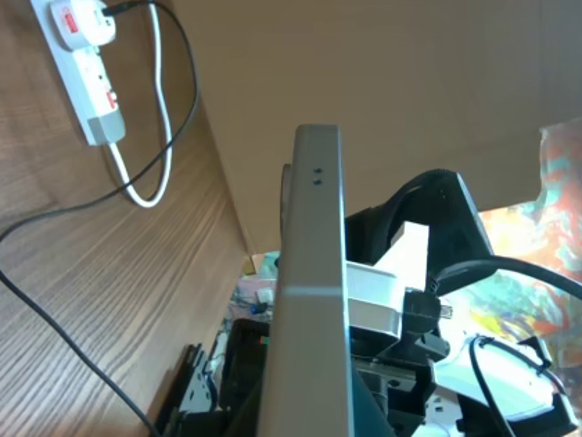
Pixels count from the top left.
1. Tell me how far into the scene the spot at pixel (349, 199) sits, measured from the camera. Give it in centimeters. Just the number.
95.2
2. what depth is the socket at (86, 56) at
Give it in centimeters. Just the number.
49.5
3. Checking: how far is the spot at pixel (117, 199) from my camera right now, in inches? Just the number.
21.7
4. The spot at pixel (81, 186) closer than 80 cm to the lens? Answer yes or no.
Yes
